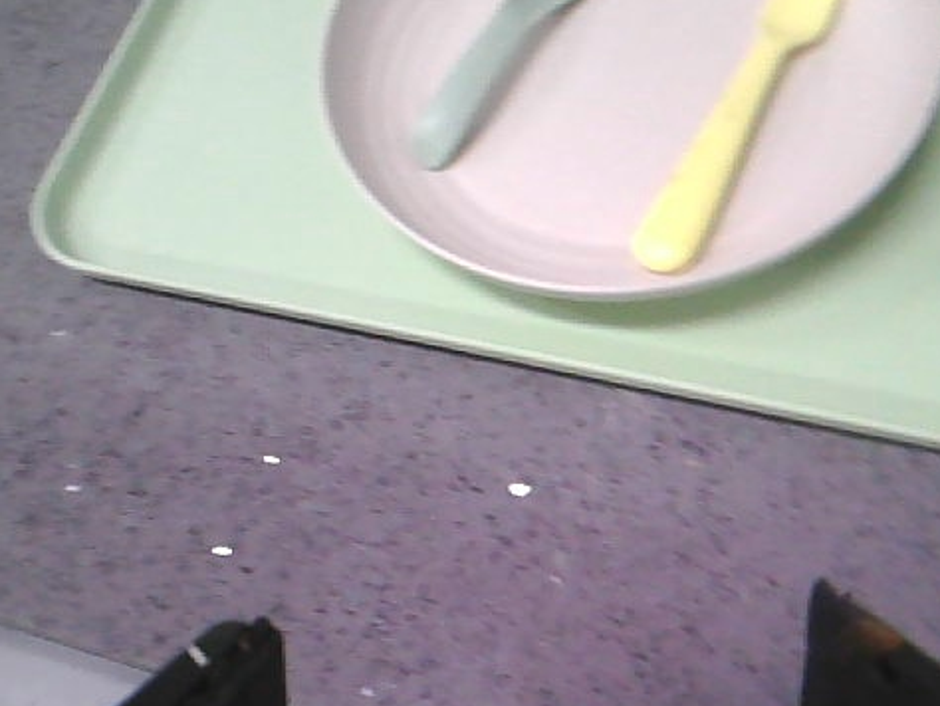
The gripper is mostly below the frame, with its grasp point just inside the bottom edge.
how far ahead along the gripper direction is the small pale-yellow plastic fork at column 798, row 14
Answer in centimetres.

The forward distance from the fingertips along the tool axis to the small pale-yellow plastic fork at column 798, row 14 is 30.9 centimetres.

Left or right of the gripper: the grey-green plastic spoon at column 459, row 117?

Relative to the gripper, the grey-green plastic spoon at column 459, row 117 is on the left.

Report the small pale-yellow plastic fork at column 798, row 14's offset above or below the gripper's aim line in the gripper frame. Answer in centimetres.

The up/down move of the end effector in its own frame that lines it up with the small pale-yellow plastic fork at column 798, row 14 is 8.3 centimetres up.

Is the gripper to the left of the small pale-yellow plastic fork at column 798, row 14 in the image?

yes

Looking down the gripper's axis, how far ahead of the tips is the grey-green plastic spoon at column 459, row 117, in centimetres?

Along where the gripper points, the separation between its tips and the grey-green plastic spoon at column 459, row 117 is 29.6 centimetres.

